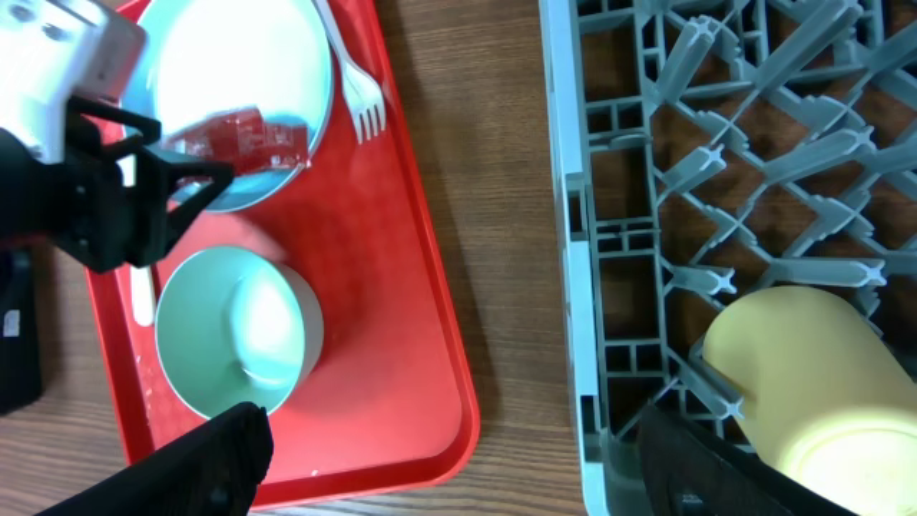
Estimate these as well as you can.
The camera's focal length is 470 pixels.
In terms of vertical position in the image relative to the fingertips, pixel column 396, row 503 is further down.
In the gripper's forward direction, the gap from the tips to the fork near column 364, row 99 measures 265 millimeters.
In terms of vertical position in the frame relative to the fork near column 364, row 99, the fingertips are further down.
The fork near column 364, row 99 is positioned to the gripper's left.
